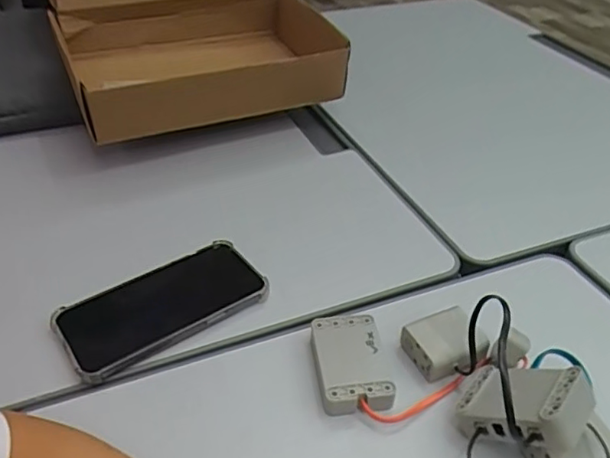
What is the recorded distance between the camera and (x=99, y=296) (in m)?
0.477

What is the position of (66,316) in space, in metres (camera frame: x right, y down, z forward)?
(-0.190, 0.070, 0.460)

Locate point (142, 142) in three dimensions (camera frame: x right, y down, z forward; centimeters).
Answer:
(-18.3, -9.7, 65.2)

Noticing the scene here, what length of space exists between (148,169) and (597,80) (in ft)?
2.983

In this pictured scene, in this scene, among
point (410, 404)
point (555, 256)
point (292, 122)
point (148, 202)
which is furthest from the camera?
point (292, 122)

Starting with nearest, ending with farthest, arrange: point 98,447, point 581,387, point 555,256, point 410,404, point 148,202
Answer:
1. point 98,447
2. point 581,387
3. point 410,404
4. point 555,256
5. point 148,202

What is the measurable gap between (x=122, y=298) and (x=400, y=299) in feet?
0.774

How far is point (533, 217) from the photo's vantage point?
1.218 m

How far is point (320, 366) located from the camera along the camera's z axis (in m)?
0.428

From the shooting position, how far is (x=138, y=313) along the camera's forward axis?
0.471 metres

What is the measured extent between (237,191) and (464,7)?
61.5cm

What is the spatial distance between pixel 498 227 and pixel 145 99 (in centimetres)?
88.4

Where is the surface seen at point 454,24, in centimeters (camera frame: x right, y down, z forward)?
(26.1, -35.7, 101.3)

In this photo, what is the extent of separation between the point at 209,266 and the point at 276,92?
241mm

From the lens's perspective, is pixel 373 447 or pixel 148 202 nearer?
pixel 373 447

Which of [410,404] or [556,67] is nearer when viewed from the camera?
[410,404]

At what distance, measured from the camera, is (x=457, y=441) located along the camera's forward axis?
0.396 metres

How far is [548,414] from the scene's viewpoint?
13.54 inches

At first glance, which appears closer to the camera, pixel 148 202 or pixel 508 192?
pixel 148 202

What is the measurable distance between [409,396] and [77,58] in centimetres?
61.4

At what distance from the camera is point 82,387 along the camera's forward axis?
16.48 inches

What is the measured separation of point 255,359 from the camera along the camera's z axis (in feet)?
1.456

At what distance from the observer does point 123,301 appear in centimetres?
47.7
